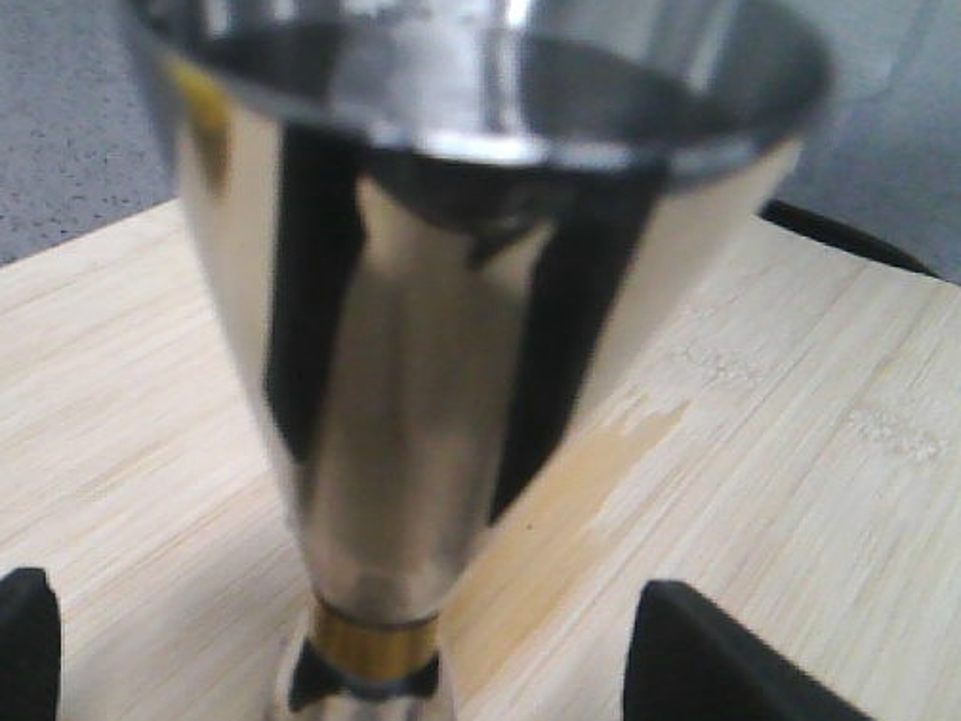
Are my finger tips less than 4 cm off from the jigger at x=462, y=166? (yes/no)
No.
